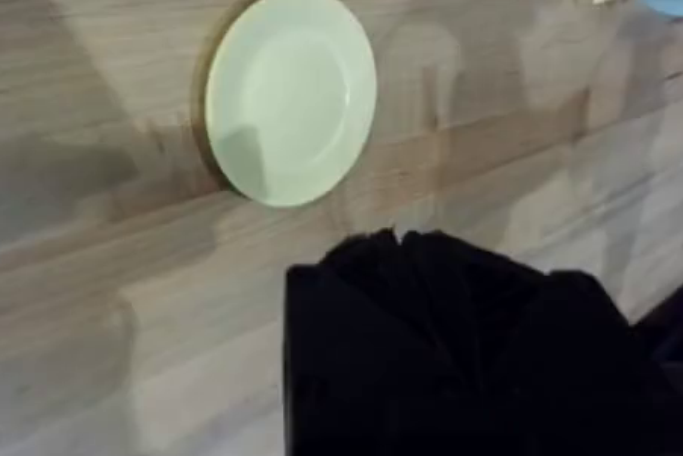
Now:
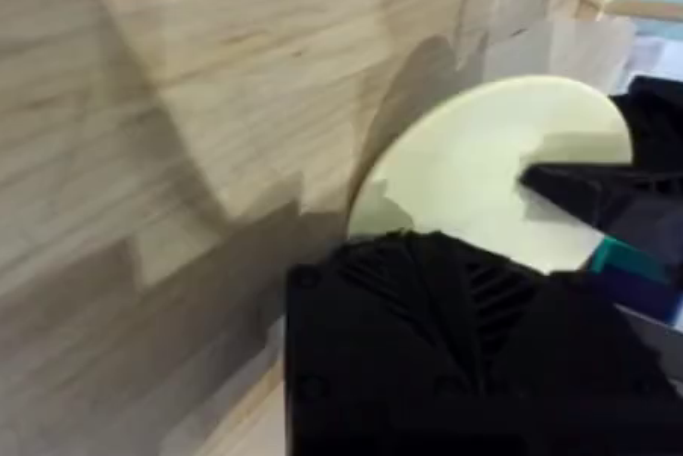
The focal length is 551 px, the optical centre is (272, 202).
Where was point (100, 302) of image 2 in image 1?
[21, 51]
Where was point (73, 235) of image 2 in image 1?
[2, 4]
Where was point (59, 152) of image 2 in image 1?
out of view
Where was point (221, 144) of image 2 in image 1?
out of view
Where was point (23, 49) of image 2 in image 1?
out of view
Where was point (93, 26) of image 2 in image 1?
out of view
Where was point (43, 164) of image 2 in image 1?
out of view
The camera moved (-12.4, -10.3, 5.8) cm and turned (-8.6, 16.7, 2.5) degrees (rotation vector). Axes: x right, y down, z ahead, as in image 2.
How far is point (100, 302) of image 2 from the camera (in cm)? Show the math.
In image 1: (21, 51)
Lens distortion: small
Corrected for the turn = (21, 51) rotated by (8.6, -16.7, -2.5) degrees = (-247, -70)
Parallax in y = -70 − 302 = -372 px
Pixels from centre = -70 − 202 = -272 px
Depth = (focal length × move down − pixels from centre × move ahead) / parallax = (551 × (-10.3) − (-272) × 5.8) / (-372) = (-5675.3 − (-1577.6)) / (-372) = -4097.7 / (-372) = 11.0 cm
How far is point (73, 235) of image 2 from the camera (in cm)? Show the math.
In image 1: (2, 4)
Lens distortion: small
Corrected for the turn = (2, 4) rotated by (8.6, -16.7, -2.5) degrees = (-289, -138)
Parallax in y = -138 − 235 = -373 px
Pixels from centre = -138 − 202 = -340 px
Depth = (focal length × move down − pixels from centre × move ahead) / parallax = (551 × (-10.3) − (-340) × 5.8) / (-373) = (-5675.3 − (-1972)) / (-373) = -3703.3 / (-373) = 9.9 cm
